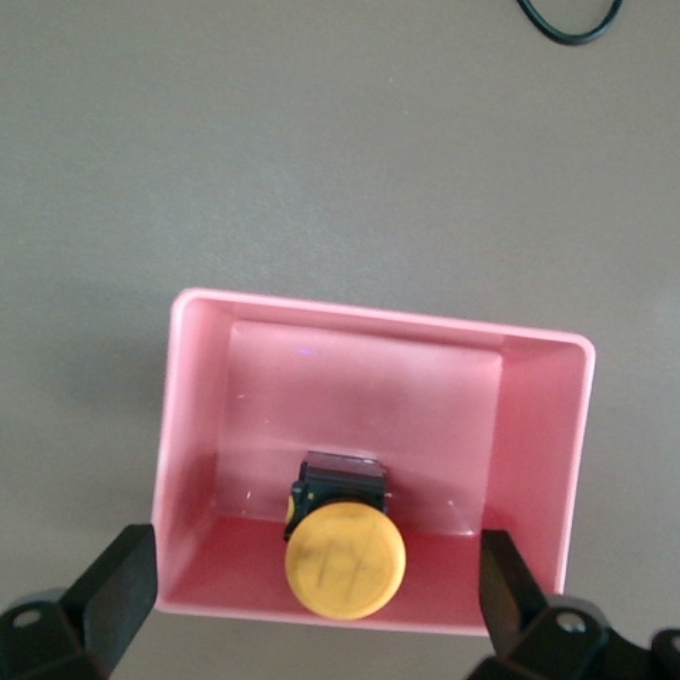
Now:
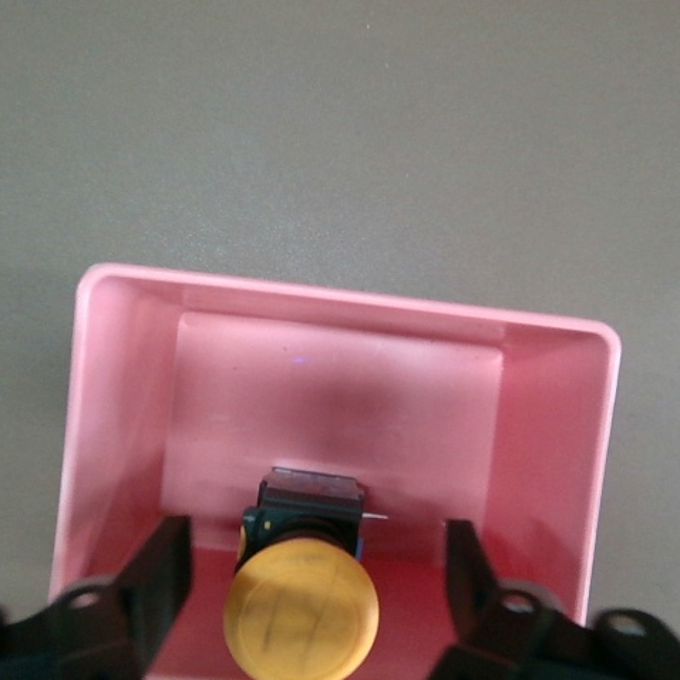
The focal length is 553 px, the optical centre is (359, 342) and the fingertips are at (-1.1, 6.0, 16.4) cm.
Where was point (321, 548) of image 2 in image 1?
[361, 508]
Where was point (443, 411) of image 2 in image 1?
[451, 406]
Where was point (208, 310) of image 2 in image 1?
[255, 319]
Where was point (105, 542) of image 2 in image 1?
[185, 511]
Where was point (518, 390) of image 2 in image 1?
[514, 389]
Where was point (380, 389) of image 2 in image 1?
[398, 386]
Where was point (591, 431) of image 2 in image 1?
[570, 427]
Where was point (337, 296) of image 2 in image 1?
[367, 313]
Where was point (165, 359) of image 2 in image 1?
[221, 360]
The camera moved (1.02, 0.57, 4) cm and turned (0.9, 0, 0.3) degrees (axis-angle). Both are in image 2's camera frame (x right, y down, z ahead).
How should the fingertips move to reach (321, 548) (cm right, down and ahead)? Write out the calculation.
Same point in image 1: (361, 508)
Lens distortion: small
Corrected for the turn = (361, 508) rotated by (-0.9, 0, -0.3) degrees = (362, 518)
Parallax in x = 362 − 321 = 41 px
Pixels from centre = 362 − 359 = 3 px
Depth = (focal length × move right − pixels from centre × move ahead) / parallax = (553 × 1.02 − 3 × 4) / 41 = (564.06 − 12) / 41 = 552.06 / 41 = 13.5 cm
Right of the camera = (x − centre x) × depth / focal length = (321 − 359) × 13.5 / 553 = -0.9 cm
Down from the camera = (y − centre y) × depth / focal length = (548 − 342) × 13.5 / 553 = 5.0 cm
From the fingertips = (right, down, depth) − fingertips = (-0.9, 5.0, 13.5) − (-1.1, 6.0, 16.4) = (0.2, -1.0, -2.9) cm
Between the fingers? maybe
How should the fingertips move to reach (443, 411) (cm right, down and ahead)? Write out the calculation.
Same point in image 1: (451, 406)
Lens distortion: small
Corrected for the turn = (451, 406) rotated by (-0.9, 0, -0.3) degrees = (452, 414)
Parallax in x = 452 − 443 = 9 px, too small to triangulate
Depth ≈ 21.6 cm
Right of the camera = (x − centre x) × depth / focal length = (443 − 359) × 21.6 / 553 = 3.3 cm
Down from the camera = (y − centre y) × depth / focal length = (411 − 342) × 21.6 / 553 = 2.7 cm
From the fingertips = (right, down, depth) − fingertips = (3.3, 2.7, 21.6) − (-1.1, 6.0, 16.4) = (4.4, -3.3, 5.2) cm
Between the fingers? no
